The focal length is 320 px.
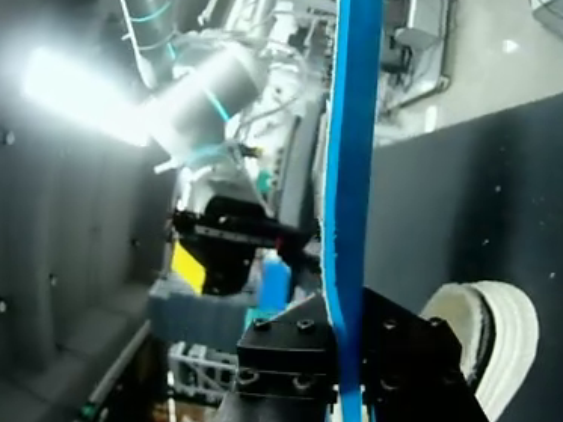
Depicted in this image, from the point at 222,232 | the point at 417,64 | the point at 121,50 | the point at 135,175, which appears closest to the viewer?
the point at 222,232

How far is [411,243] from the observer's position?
0.340 m

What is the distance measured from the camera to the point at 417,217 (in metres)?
0.336

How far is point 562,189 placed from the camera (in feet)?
0.459

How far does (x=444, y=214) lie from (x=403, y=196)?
3.98 inches

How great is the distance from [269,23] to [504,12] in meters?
1.334

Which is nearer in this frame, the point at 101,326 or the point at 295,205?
the point at 295,205

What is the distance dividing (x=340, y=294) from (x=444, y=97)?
72.13 inches

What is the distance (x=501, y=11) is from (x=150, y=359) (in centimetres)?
589.6

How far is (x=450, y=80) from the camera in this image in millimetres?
1485

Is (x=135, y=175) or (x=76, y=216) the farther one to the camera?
(x=135, y=175)

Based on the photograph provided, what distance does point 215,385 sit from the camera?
372.8 cm

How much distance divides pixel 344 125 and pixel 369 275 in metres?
0.421

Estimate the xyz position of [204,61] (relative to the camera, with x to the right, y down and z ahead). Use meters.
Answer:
(-0.111, -0.195, 0.387)

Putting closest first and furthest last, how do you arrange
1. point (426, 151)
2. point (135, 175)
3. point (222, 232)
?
point (222, 232) < point (426, 151) < point (135, 175)

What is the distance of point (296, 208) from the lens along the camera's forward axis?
1.474 metres

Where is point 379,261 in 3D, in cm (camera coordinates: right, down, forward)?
(13.3, 7.1, 42.1)

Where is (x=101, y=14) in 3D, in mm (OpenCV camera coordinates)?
(-1822, -1732, 2242)

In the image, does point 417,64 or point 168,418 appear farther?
point 168,418

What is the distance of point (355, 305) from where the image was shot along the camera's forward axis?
0.257 ft

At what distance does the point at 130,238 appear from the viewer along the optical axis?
4.495m

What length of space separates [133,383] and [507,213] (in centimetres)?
524.7

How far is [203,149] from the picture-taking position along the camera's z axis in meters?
0.432
